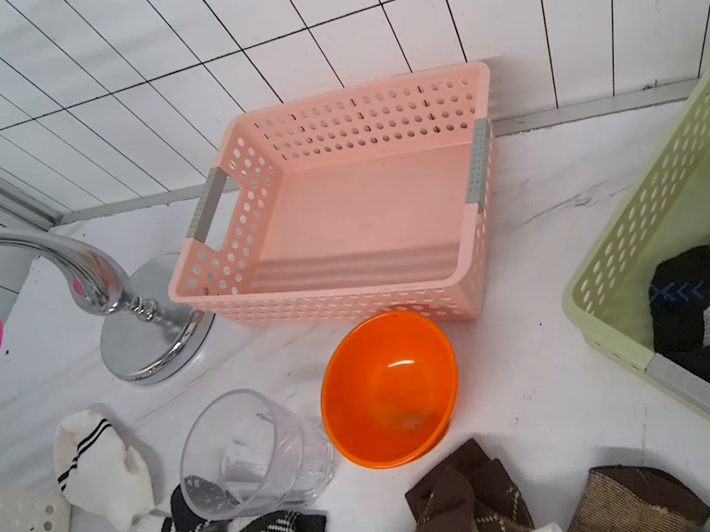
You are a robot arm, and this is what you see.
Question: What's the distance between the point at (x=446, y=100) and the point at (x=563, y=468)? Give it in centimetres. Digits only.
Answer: 32.7

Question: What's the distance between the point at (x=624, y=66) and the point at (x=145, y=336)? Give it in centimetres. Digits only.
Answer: 56.8

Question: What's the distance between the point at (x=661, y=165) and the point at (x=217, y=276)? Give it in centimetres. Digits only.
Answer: 41.6

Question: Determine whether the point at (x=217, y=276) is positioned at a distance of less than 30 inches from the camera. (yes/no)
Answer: Yes.

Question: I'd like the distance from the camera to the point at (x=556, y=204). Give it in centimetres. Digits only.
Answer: 39.2

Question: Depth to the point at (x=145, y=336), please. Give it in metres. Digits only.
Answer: 0.563

